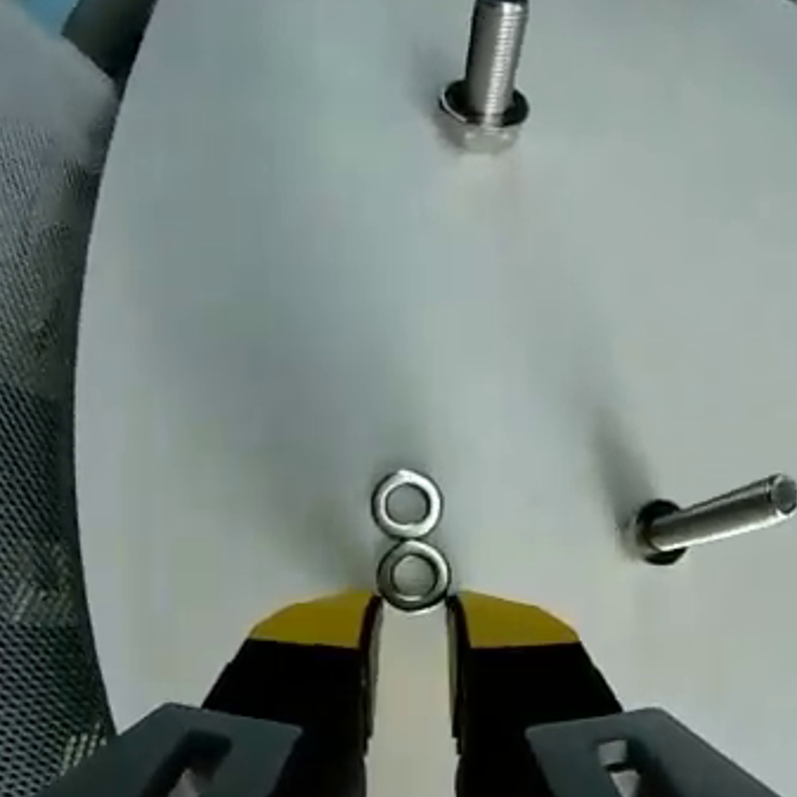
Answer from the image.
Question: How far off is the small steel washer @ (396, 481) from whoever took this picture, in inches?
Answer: 5.3 in

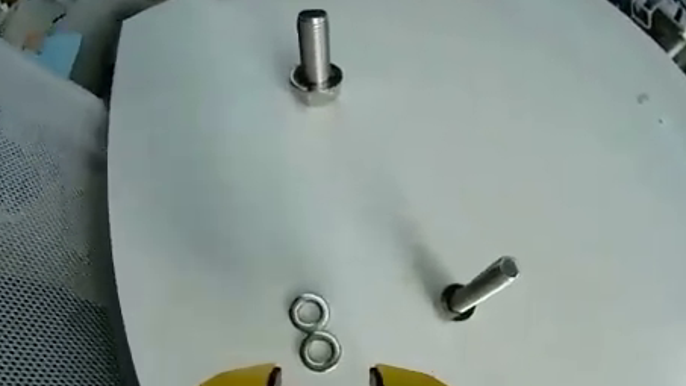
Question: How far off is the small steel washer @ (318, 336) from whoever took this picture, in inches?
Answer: 5.7 in

